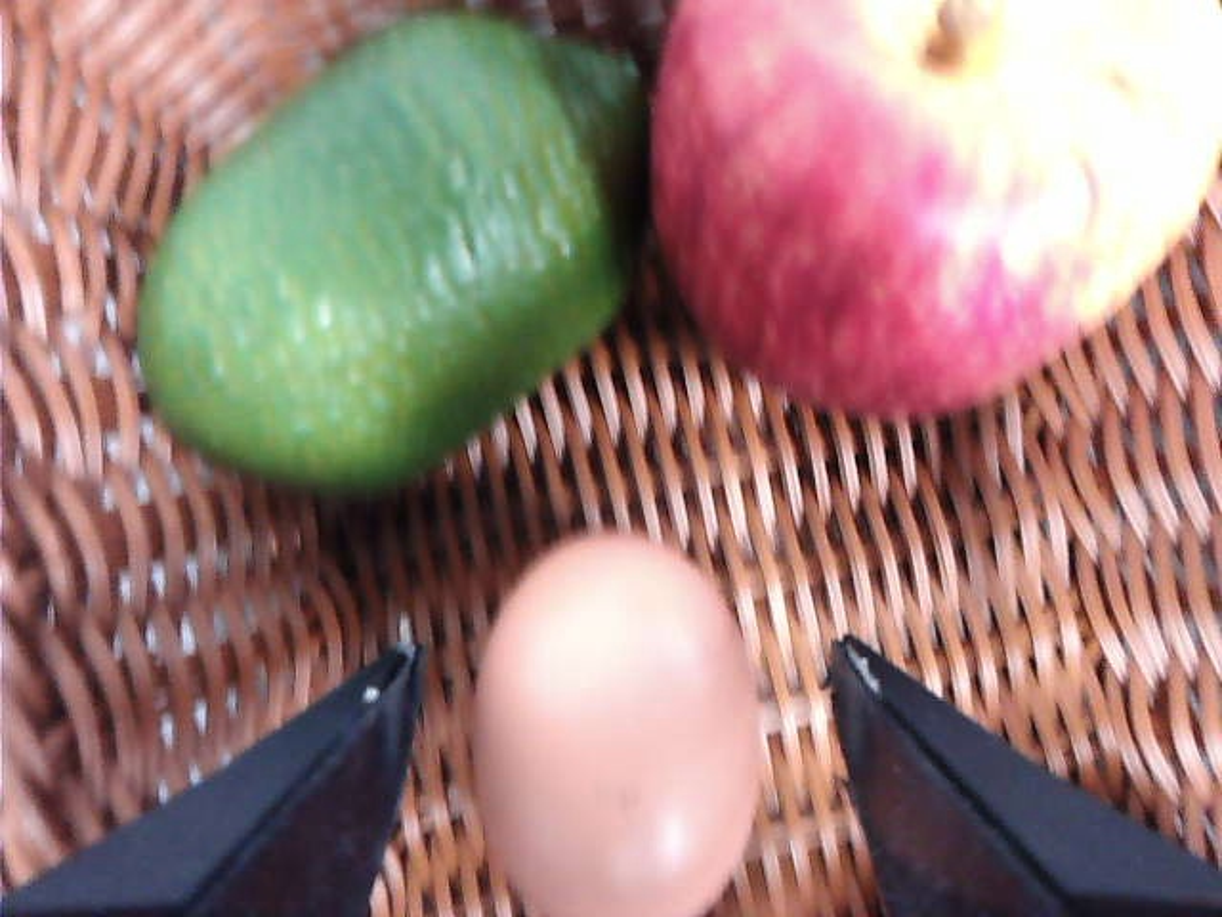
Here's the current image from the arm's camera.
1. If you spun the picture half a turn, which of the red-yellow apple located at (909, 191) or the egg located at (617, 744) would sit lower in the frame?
the red-yellow apple
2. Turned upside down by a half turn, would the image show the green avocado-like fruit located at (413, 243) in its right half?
yes
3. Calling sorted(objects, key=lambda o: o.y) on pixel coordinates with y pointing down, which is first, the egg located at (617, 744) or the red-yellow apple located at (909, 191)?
the red-yellow apple
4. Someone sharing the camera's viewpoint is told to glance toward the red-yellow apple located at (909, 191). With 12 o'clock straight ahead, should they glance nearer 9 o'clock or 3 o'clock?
3 o'clock
